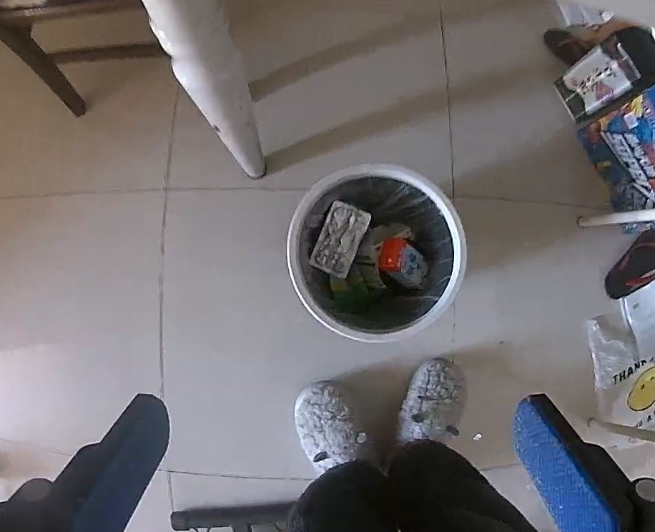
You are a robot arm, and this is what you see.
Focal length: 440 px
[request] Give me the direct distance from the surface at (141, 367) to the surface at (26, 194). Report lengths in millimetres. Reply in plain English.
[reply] From the surface at (141, 367) to the surface at (26, 194) it is 504 mm.
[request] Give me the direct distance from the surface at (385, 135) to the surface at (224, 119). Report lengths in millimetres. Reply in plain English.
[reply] From the surface at (385, 135) to the surface at (224, 119) it is 461 mm.
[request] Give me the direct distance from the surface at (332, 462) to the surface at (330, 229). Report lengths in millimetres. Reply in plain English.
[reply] From the surface at (332, 462) to the surface at (330, 229) it is 422 mm.
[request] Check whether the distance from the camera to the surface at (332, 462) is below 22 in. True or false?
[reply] False
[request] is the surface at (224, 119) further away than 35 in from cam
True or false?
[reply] False
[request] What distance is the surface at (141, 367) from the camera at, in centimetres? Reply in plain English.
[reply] Measured from the camera, the surface at (141, 367) is 84.9 cm away.
